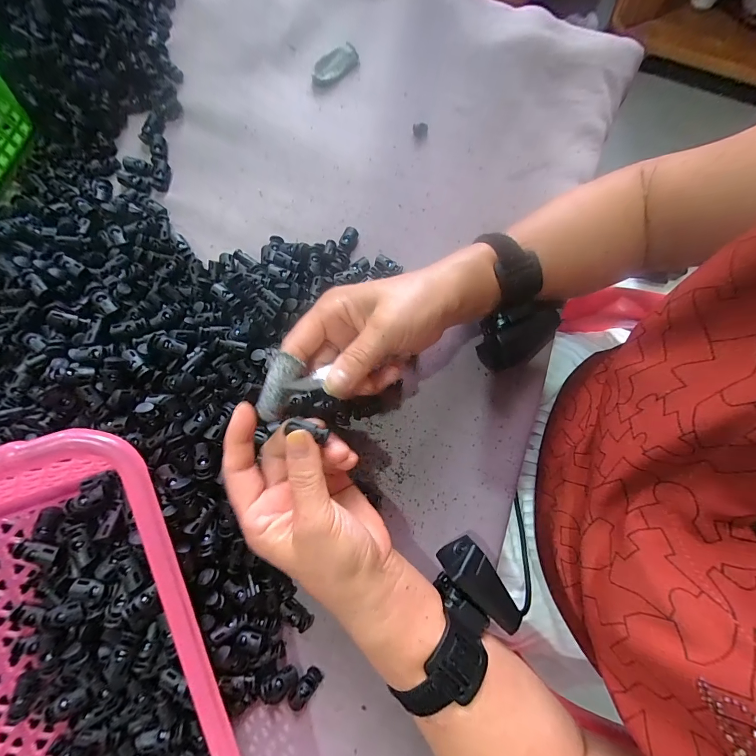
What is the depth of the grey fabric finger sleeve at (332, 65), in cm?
38.4
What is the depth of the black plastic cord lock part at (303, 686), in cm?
27.6
